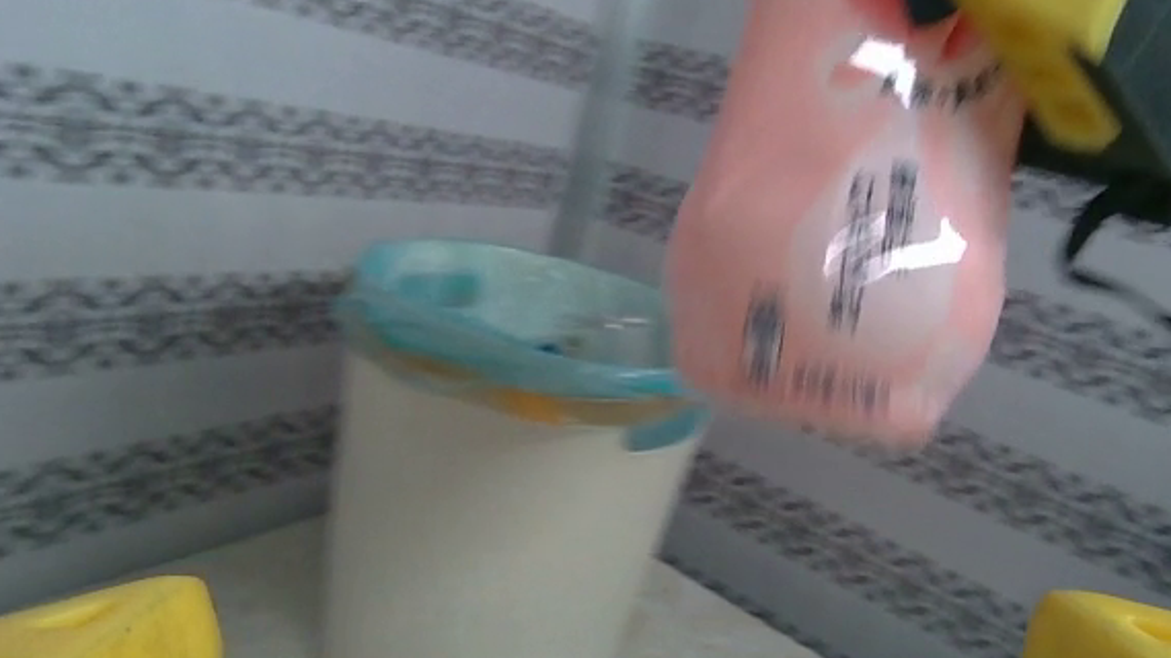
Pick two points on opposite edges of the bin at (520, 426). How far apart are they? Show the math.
True span ~ 22.1 cm
Edges: (334, 492), (668, 513)
Span in the image = sqrt((668 - 334)**2 + (513 - 492)**2) = 335 px
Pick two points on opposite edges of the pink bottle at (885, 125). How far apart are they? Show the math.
True span ~ 6.0 cm
Edges: (724, 103), (1015, 143)
Span in the image = sqrt((1015 - 724)**2 + (143 - 103)**2) = 294 px
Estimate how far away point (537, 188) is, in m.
0.89
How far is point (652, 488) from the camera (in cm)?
51.0
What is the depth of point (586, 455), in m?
0.46
